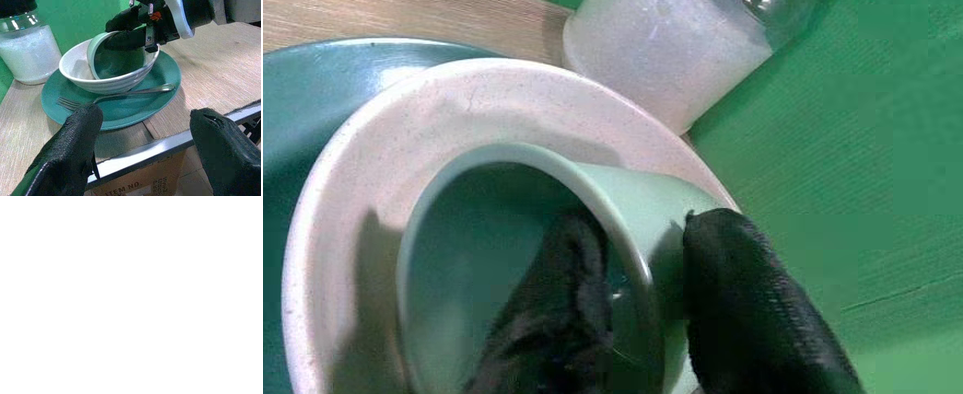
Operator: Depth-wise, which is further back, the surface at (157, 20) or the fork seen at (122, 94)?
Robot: The fork seen at (122, 94).
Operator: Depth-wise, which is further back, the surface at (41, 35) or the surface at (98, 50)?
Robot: The surface at (41, 35).
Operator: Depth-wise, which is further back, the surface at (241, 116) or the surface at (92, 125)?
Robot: The surface at (241, 116).
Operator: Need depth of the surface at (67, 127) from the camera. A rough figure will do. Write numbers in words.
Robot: Seventy-one millimetres.
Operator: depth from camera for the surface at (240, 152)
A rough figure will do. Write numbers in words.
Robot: Sixty-one millimetres.
